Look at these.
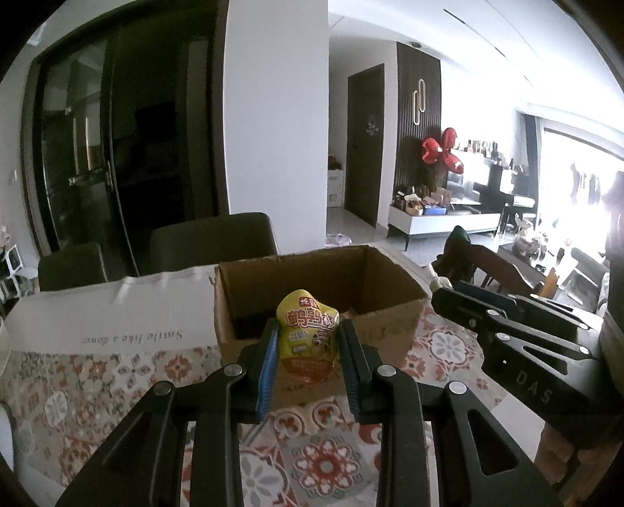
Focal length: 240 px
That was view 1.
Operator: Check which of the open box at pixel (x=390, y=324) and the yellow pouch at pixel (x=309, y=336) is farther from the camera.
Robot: The open box.
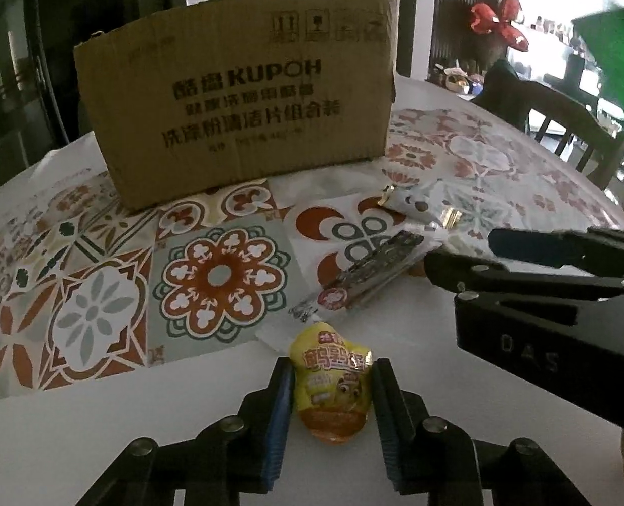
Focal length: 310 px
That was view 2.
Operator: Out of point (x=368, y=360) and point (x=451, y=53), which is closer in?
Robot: Point (x=368, y=360).
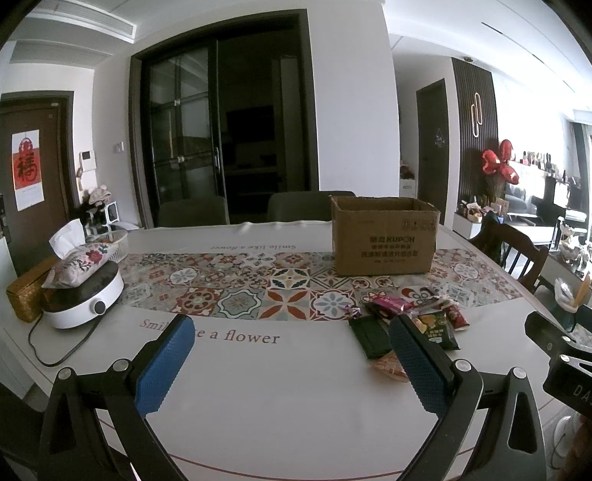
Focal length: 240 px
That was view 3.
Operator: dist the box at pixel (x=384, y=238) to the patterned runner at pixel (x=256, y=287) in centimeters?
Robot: ~29.2 centimeters.
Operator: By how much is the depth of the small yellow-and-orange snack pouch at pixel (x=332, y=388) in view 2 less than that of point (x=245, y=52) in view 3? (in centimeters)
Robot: 131.8 centimeters.
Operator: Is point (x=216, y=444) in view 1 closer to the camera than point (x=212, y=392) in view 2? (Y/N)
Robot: Y.
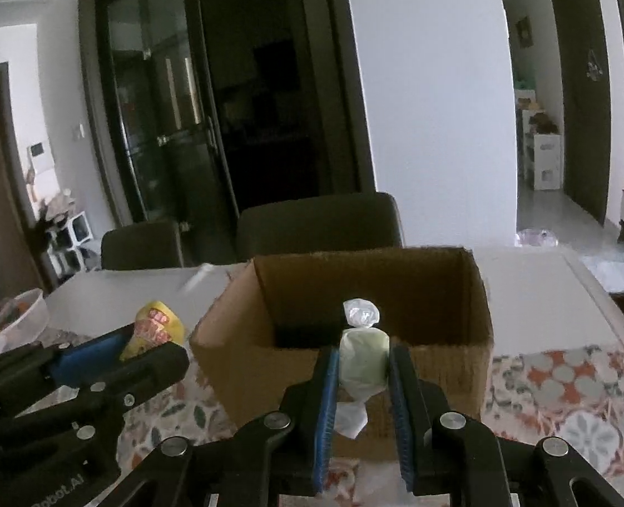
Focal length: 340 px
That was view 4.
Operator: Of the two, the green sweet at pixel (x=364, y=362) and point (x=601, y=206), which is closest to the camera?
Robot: The green sweet at pixel (x=364, y=362).
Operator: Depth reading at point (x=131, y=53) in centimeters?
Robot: ~150.5 centimeters.
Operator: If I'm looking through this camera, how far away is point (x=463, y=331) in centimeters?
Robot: ~33.4 centimeters.
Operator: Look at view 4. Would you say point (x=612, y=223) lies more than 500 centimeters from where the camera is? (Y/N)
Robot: N.
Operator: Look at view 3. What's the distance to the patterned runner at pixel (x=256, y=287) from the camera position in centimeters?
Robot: ~49.3 centimeters.
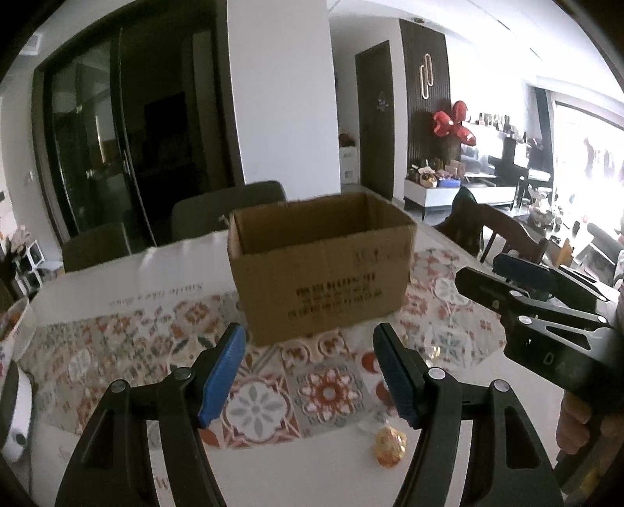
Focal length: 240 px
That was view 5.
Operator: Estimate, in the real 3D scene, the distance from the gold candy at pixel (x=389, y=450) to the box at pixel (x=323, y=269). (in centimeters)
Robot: ~21.5 centimeters.
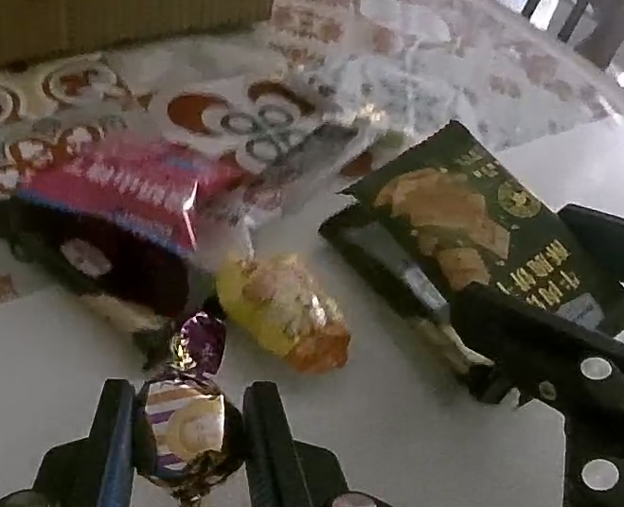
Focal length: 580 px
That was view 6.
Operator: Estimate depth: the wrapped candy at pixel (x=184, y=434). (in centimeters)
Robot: ~10.5 centimeters.
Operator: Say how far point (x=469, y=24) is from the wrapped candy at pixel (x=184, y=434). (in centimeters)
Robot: ~41.6 centimeters.
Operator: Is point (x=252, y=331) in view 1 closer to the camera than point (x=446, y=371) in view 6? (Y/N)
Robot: N.
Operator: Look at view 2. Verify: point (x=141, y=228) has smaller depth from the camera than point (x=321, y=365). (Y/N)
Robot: N.
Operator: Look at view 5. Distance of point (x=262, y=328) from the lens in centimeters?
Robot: ~30.6 centimeters.
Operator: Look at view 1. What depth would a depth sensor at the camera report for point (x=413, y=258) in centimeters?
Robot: ~221.0 centimeters.
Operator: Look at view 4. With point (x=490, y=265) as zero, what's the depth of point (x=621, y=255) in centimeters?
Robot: ~103.5 centimeters.
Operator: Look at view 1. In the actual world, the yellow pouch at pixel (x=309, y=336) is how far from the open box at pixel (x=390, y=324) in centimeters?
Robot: ~16.4 centimeters.
